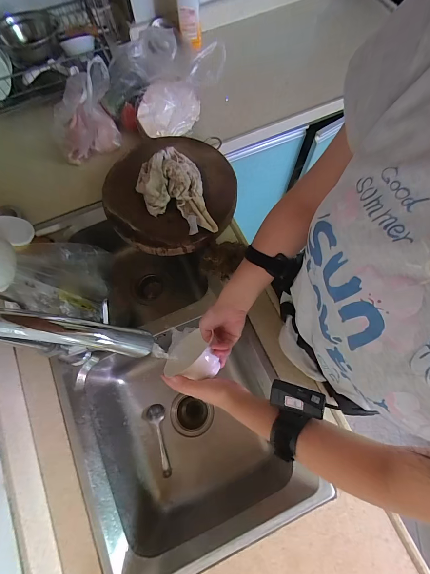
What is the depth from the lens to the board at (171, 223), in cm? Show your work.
Edges: (101, 194), (237, 194)
True size parallel to the image plane ≈ 31.1 cm
Size in the image = 237 − 101 = 136 px
Focal length ≈ 290 px
Depth = focal length × true size ÷ size in the image = 290 × 31.1 ÷ 136 = 66.3 cm
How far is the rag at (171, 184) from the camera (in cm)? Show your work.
Edges: (164, 148), (193, 235)
True size parallel to the image plane ≈ 19.5 cm
Size in the image = √((193 − 164)² + (235 − 148)²) = 92 px
Depth = focal length × true size ÷ size in the image = 290 × 19.5 ÷ 92 = 61.5 cm
